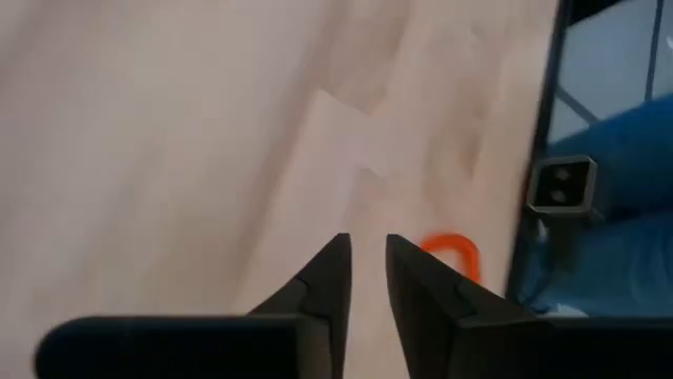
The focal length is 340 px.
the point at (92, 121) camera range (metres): 0.160
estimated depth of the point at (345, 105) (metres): 0.217
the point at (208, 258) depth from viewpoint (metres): 0.176
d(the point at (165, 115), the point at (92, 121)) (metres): 0.032
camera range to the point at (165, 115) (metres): 0.173
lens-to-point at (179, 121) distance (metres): 0.176
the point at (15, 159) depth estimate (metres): 0.147
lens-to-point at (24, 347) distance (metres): 0.143
